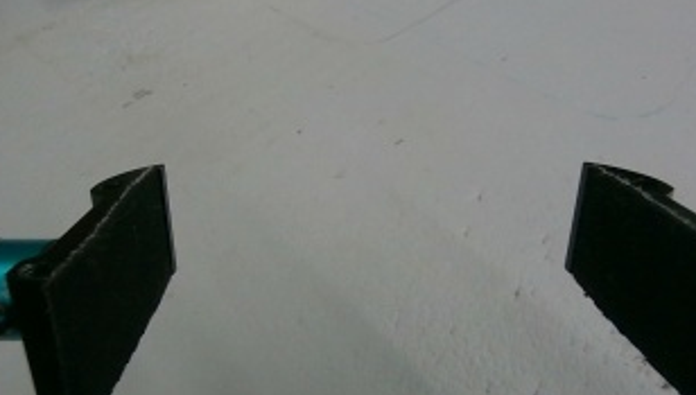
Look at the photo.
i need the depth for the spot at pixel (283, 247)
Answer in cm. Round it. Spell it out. eighteen centimetres
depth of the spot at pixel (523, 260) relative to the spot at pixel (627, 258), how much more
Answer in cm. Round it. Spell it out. nine centimetres
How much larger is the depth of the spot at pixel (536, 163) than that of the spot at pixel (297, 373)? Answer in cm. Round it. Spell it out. six centimetres
